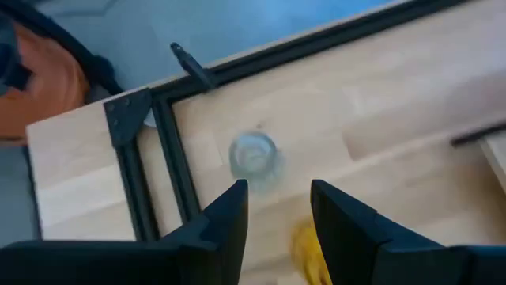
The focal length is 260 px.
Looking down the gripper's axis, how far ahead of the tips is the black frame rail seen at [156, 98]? 0.228 meters
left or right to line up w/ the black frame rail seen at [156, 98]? left
